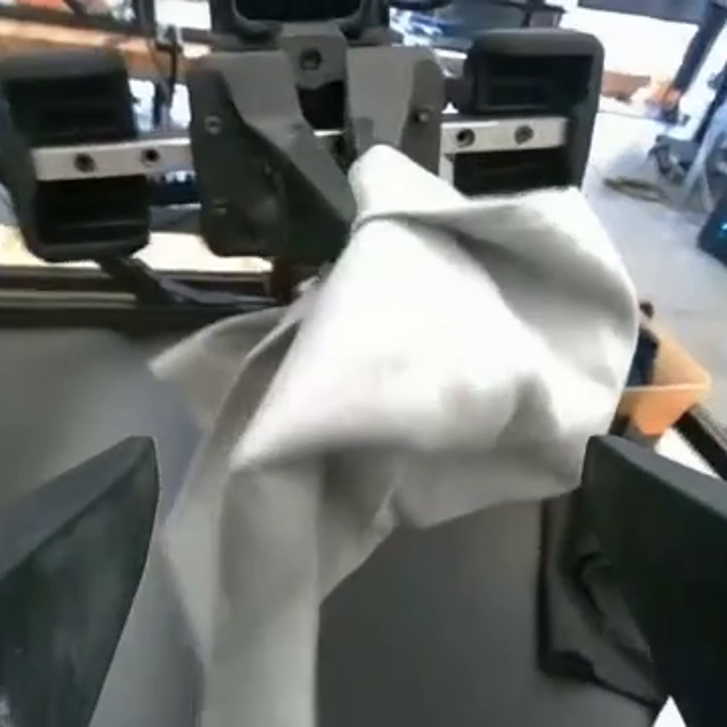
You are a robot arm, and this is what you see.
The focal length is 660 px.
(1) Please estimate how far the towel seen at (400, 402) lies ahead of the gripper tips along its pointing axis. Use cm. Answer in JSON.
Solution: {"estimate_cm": 0.8}
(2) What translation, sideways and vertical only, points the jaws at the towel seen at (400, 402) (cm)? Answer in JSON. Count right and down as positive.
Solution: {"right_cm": 0.3, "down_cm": -0.9}
